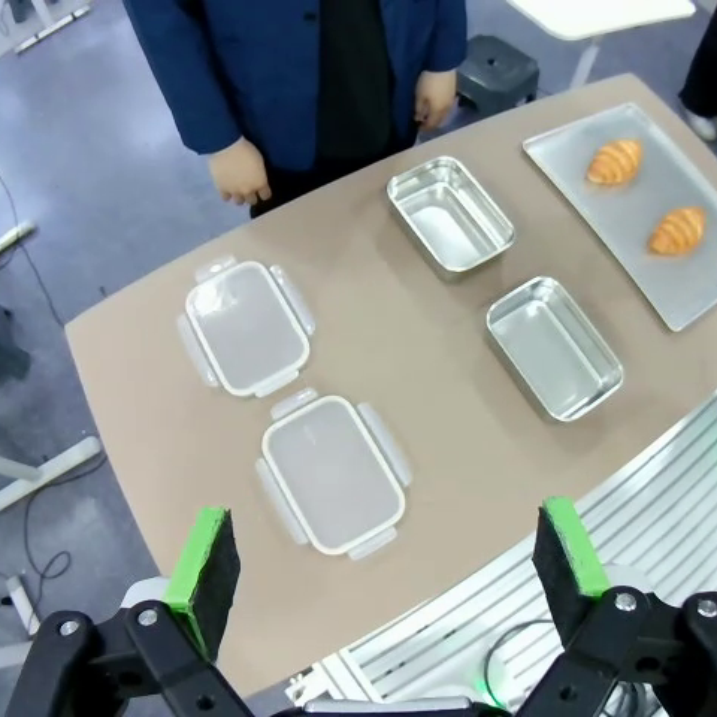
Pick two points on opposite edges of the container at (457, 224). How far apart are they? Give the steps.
Real span ≈ 18.0 cm
Edges: (413, 168), (484, 262)
Span in pixels = √((484 − 413)² + (262 − 168)²) = 118 px
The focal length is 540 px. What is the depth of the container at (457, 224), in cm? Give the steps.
Distance from the camera = focal length × real span / span in pixels = 540 × 18.0 / 118 = 82.4 cm
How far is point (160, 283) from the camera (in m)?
0.760
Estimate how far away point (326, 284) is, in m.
0.766
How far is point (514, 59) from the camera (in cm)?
159.8
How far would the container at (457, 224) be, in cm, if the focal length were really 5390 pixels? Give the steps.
Distance from the camera = focal length × real span / span in pixels = 5390 × 18.0 / 118 = 822.2 cm
